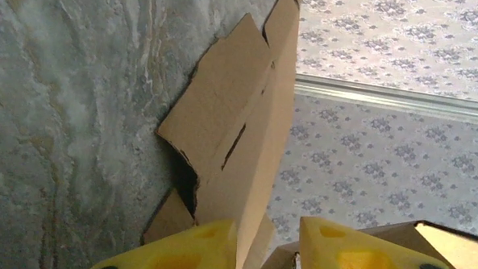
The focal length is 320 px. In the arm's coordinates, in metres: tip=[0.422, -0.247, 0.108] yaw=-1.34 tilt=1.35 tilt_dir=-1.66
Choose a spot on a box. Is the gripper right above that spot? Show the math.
Box: pixel (234, 107)
Spot straight below the gripper: (18, 176)
Gap right in the picture ≈ 0.137 m
Gap up in the picture ≈ -0.082 m (measured parallel to the ground, though from here the point appears above the landing spot)
Picture right, in the arm's axes = (cos(yaw), sin(yaw)) = (cos(-1.34), sin(-1.34)) = (0.229, -0.973)
Picture up, in the arm's axes = (-sin(yaw), cos(yaw)) = (0.973, 0.229)
Move = gap right × picture right + gap up × picture up = 0.137 × (0.229, -0.973) + (-0.082) × (0.973, 0.229) = (-0.048, -0.152) m
Target = tip + move = (0.422, -0.247) + (-0.048, -0.152) = (0.374, -0.399) m
Length of the move = √((-0.048)² + (-0.152)²) = 0.159 m
Lined up (within 0.02 m)? 0.159 ≥ 0.02, so no
